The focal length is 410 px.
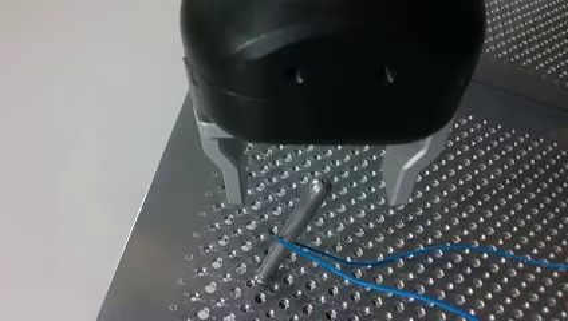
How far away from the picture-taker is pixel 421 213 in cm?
41.2

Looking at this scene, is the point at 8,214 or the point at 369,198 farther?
the point at 369,198

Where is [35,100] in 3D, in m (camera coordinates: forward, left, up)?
(0.369, 0.229, 0.065)

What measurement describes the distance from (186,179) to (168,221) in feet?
0.140

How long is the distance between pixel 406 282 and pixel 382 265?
0.026 meters

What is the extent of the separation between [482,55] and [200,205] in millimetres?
452

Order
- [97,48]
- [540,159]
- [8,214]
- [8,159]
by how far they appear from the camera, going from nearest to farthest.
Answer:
[8,214] < [8,159] < [97,48] < [540,159]

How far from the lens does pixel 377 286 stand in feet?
1.150

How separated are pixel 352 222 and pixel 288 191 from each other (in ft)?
0.221

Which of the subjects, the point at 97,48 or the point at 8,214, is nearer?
the point at 8,214

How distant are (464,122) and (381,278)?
24.1 centimetres

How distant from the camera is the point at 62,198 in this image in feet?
1.084

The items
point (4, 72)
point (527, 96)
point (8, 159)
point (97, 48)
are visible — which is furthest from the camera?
point (527, 96)

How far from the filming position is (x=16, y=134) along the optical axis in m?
0.349

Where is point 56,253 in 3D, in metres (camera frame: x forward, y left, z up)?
(0.309, 0.175, -0.061)

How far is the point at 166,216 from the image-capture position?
1.123 feet

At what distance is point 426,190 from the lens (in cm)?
42.9

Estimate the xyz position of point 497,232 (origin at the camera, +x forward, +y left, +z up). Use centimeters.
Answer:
(42.1, -21.5, -6.1)

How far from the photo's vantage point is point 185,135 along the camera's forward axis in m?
0.386

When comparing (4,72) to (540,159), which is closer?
(4,72)

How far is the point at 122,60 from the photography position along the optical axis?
415 mm

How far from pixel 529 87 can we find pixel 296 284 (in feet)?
1.457

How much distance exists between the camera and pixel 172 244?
0.331m
